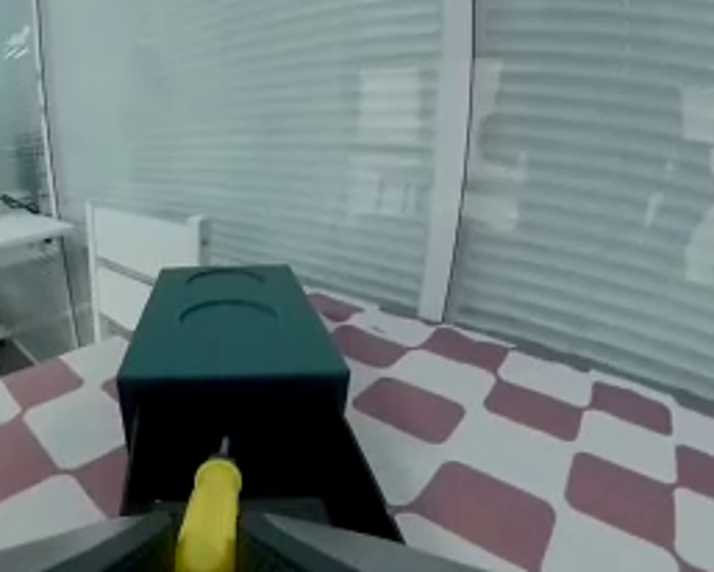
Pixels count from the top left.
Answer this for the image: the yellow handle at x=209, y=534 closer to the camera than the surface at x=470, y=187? yes
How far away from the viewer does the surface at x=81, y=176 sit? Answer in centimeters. 88.0 cm
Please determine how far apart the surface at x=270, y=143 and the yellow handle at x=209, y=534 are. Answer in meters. 0.581 m
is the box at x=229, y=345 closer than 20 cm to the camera no
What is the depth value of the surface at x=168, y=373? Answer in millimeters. 233 mm
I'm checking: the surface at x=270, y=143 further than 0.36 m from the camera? yes
